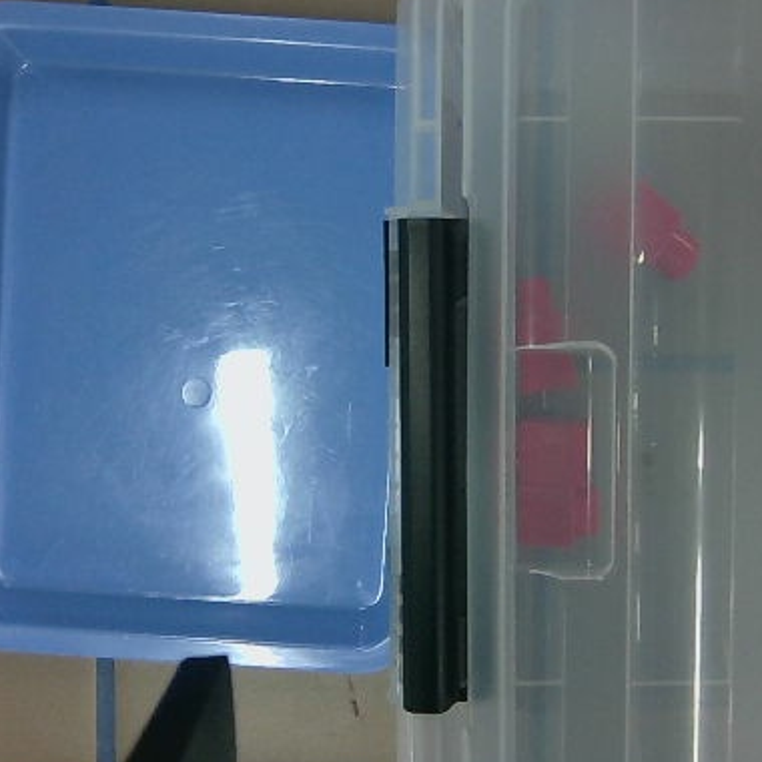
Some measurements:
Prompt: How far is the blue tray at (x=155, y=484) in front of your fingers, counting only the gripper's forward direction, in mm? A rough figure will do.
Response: The axial distance from the jaws to the blue tray is 339 millimetres.

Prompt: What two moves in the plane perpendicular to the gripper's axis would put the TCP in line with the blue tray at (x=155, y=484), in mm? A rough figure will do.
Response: Aligning the claw with the blue tray at (x=155, y=484) in the gripper's own frame takes 169 millimetres to the left and 60 millimetres down.

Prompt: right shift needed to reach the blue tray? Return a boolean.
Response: false

